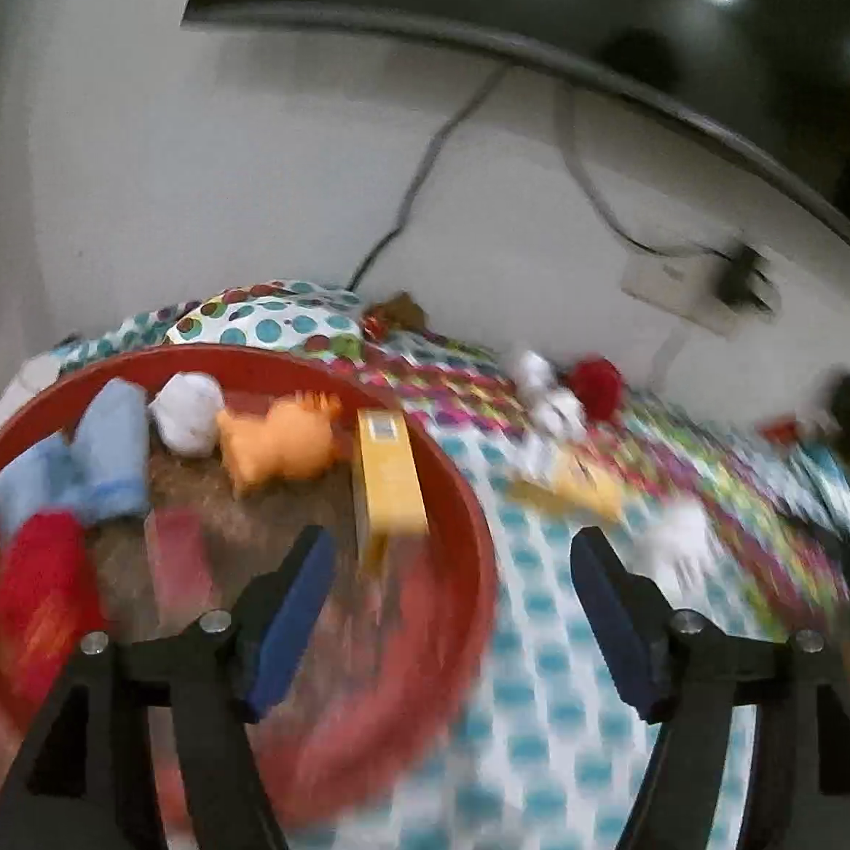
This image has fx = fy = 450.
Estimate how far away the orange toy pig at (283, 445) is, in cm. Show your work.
Actual size ≈ 4.9 cm
Endpoints: (274, 402), (291, 478)
Size in pixels = √((291 − 274)² + (478 − 402)²) = 78 px
Depth = focal length × actual size / size in pixels = 450 × 4.9 / 78 = 28.3 cm
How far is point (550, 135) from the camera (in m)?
0.38
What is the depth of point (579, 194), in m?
0.41
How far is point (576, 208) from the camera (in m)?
0.42
